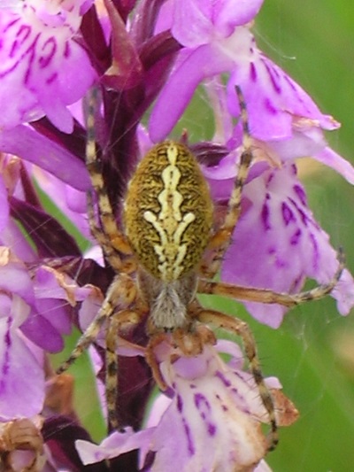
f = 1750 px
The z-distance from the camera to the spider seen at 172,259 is 10 centimeters.
